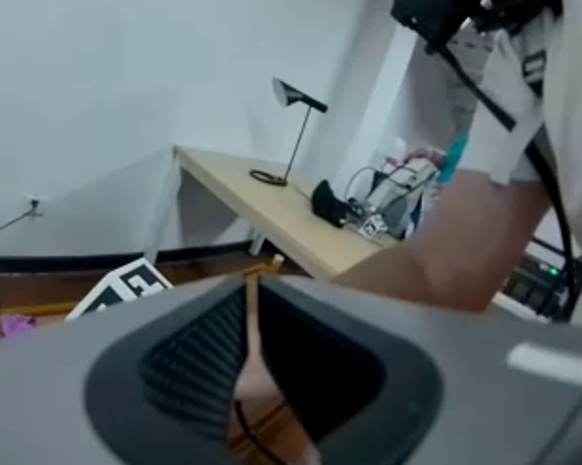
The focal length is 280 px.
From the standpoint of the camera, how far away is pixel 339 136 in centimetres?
201.6

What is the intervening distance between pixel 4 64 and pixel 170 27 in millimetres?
624

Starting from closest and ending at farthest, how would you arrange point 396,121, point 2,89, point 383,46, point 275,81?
point 2,89
point 275,81
point 383,46
point 396,121

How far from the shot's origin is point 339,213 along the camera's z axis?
1.110 metres

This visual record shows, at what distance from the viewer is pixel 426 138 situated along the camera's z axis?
4414mm

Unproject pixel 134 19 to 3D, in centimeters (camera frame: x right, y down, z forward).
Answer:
(-54.3, -72.7, 70.4)

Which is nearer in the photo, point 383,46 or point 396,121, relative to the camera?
point 383,46

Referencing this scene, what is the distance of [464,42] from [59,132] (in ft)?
14.504

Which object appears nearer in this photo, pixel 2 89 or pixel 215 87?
pixel 2 89

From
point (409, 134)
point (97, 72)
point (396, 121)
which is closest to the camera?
point (97, 72)

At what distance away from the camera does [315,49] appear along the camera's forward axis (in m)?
1.506

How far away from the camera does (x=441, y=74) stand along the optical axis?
3720 mm

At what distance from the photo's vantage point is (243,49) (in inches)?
44.60

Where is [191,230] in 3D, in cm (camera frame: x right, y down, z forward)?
(-54.9, 0.7, 155.2)

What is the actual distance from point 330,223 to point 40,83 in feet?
3.798

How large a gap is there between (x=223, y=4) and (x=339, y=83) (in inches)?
46.76

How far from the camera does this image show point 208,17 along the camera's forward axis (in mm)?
903

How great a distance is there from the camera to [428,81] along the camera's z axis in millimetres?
3403

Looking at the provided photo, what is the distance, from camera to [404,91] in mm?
2916

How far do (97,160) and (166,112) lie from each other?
1.173 feet

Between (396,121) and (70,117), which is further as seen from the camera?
(396,121)

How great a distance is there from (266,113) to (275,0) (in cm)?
62.1

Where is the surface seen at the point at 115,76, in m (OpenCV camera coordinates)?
(-0.630, -0.535, 0.785)
